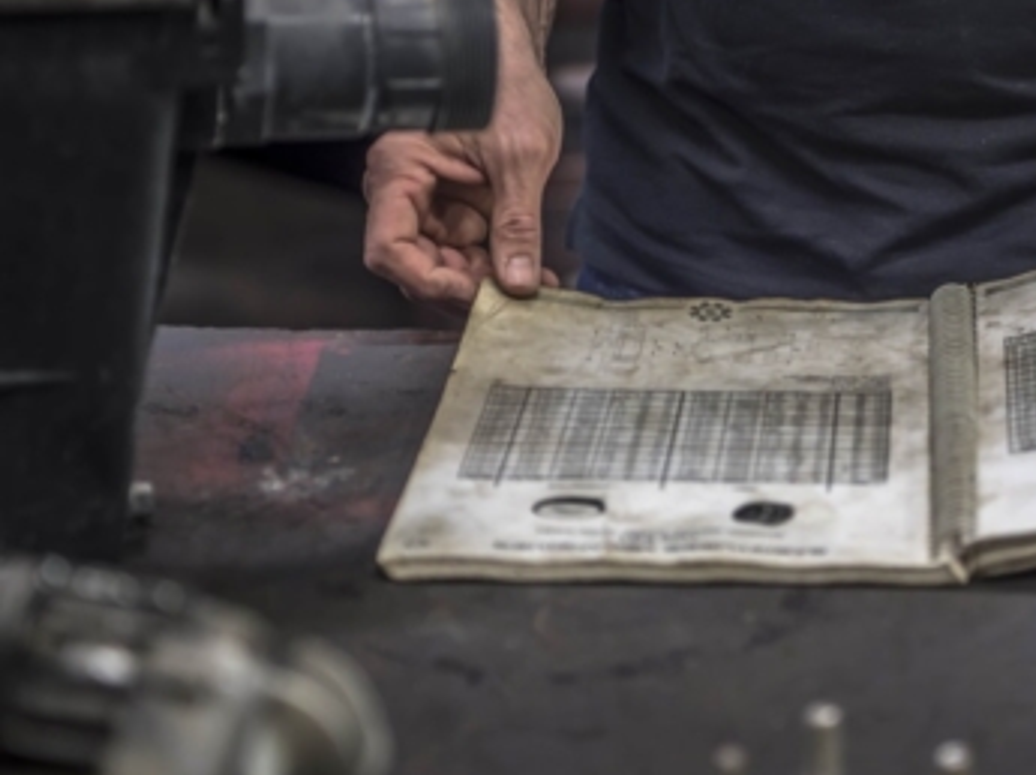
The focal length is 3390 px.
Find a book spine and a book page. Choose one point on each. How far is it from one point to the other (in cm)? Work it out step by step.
Book spine: pixel (953, 416), depth: about 150.5 cm
Book page: pixel (674, 443), depth: about 150.3 cm
Gap in the image plane: about 12.5 cm
Depth gap = 150.5 - 150.3 = 0.2 cm
Distance = sqrt(gap in the image plane^2 + depth gap^2) = sqrt(12.5^2 + 0.2^2) = 12.5 cm
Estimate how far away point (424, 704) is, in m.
1.326
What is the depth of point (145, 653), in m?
1.077
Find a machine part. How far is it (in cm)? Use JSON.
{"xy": [361, 52], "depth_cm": 135.8}
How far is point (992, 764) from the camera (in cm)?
128.3
